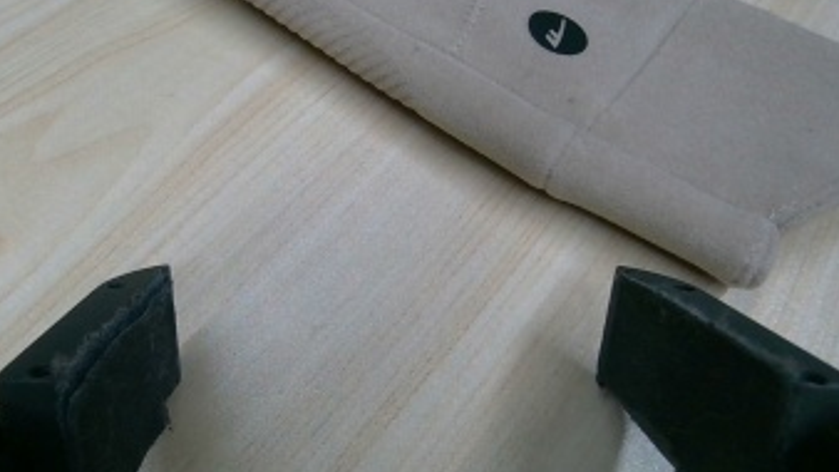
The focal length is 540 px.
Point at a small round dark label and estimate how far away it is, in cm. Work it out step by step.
Location: (557, 33)
Edge pixels: (530, 24), (587, 43)
Span in the image = √((587 - 530)² + (43 - 24)²) = 60 px
Physical span ≈ 1.4 cm
Depth = focal length × physical span / span in the image = 540 × 1.4 / 60 = 12.6 cm
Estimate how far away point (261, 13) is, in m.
0.152
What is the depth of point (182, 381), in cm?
10.4
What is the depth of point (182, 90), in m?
0.139
